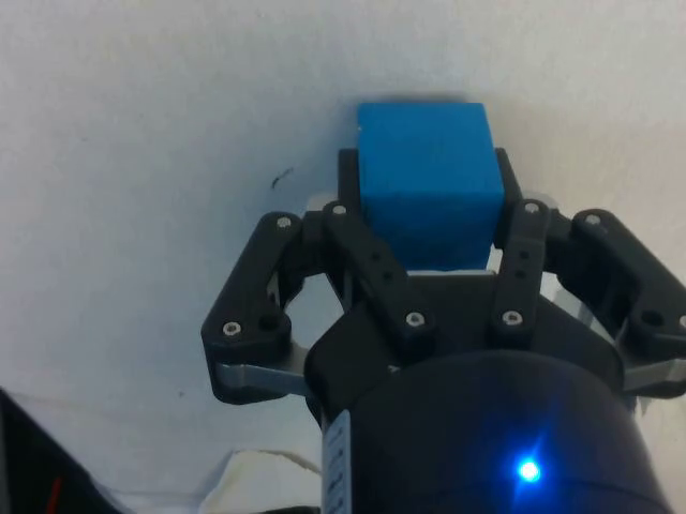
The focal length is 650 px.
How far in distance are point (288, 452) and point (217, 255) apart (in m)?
0.228

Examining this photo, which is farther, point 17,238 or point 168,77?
point 17,238

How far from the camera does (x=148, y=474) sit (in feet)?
1.807

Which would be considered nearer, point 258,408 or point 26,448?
point 258,408

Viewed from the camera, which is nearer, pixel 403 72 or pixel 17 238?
pixel 403 72

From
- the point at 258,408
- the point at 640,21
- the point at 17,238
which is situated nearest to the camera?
the point at 640,21

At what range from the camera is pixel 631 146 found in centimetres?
27.9

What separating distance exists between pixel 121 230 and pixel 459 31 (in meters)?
0.189

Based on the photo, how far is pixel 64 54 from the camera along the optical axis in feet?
0.829

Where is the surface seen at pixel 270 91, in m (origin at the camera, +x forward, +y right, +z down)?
(0.263, -0.030, -0.071)

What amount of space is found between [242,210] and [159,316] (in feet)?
0.348

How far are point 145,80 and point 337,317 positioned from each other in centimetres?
17.2

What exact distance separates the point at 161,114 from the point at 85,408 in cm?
27.7

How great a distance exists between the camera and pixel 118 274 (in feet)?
1.160

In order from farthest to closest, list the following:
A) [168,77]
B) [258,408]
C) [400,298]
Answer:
[258,408] > [168,77] > [400,298]

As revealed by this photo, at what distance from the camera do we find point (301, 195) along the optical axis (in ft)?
0.999

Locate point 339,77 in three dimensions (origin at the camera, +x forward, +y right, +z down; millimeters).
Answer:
(257, -2, -75)

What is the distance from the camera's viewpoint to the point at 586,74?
0.253m

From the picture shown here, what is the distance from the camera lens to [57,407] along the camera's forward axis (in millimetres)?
468

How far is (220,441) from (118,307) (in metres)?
0.170

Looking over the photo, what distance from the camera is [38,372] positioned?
16.99 inches

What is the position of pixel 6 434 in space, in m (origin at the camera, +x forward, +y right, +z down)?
(0.480, -0.247, 0.121)

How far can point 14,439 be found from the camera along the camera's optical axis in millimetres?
490
